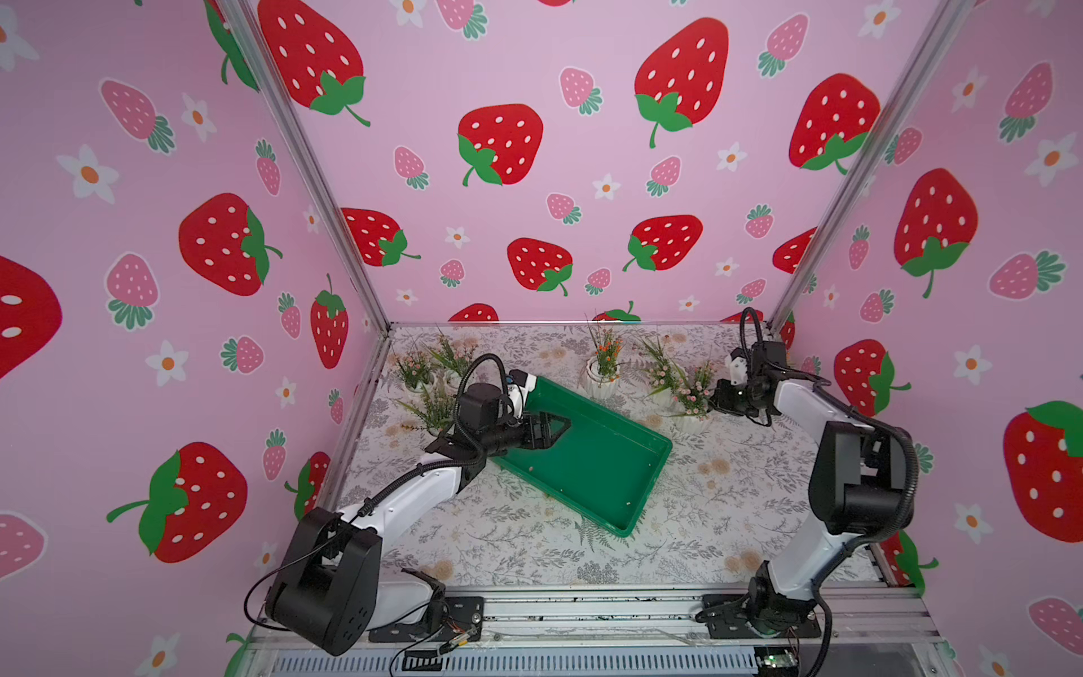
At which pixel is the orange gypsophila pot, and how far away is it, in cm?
(602, 371), 104.3 cm
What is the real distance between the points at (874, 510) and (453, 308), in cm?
106.5
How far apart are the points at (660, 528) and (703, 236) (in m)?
0.716
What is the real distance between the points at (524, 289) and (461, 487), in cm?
68.2
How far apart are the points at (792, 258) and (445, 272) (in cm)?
93.8
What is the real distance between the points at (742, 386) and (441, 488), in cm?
62.0
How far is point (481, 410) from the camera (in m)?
0.658
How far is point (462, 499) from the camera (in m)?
0.902
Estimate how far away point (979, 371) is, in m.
0.661
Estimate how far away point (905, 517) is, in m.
0.424
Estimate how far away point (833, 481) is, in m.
0.502
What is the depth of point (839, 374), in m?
0.991
